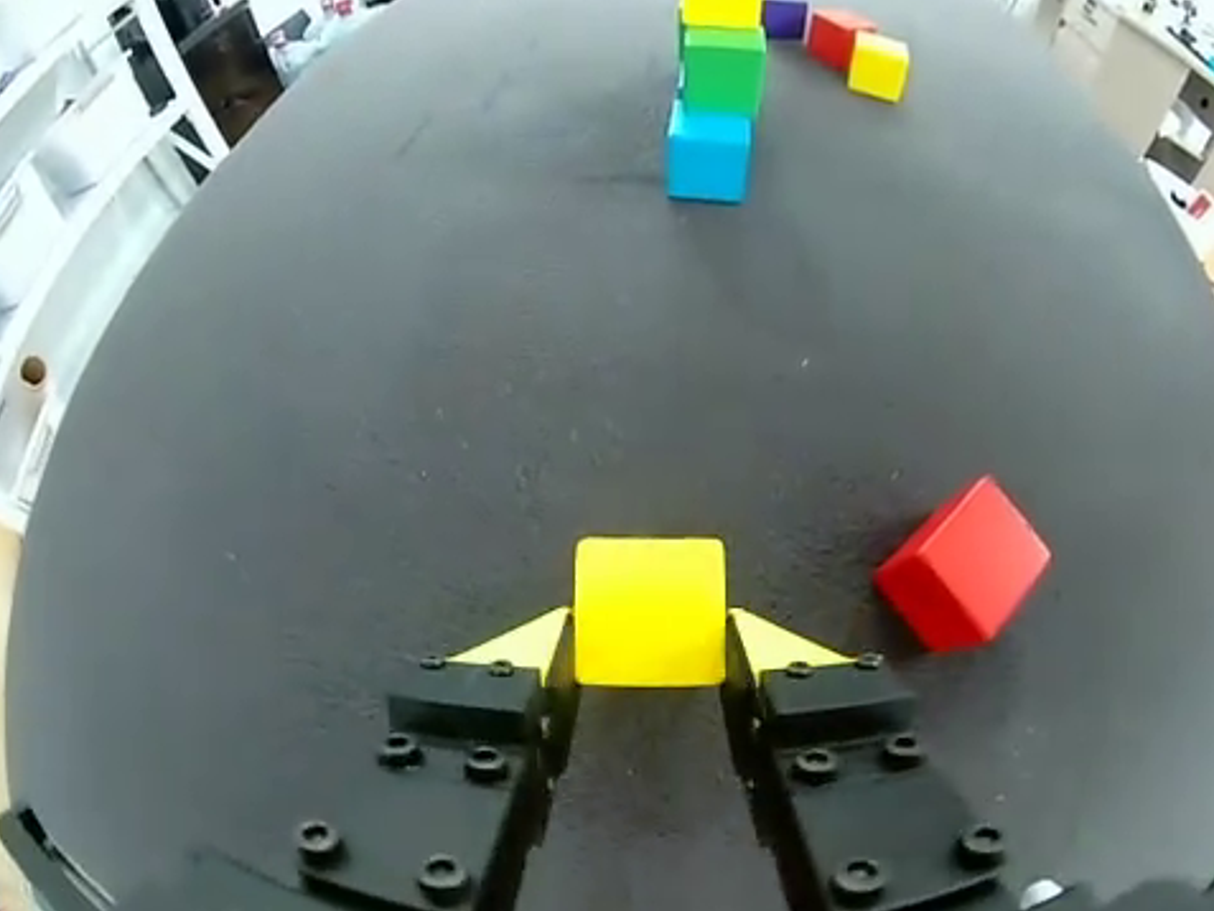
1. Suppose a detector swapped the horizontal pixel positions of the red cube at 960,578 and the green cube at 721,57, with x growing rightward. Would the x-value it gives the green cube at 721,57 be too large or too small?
Too large.
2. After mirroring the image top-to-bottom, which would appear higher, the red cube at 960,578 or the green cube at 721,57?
The red cube.
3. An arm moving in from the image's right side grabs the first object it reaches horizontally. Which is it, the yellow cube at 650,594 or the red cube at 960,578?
The red cube.
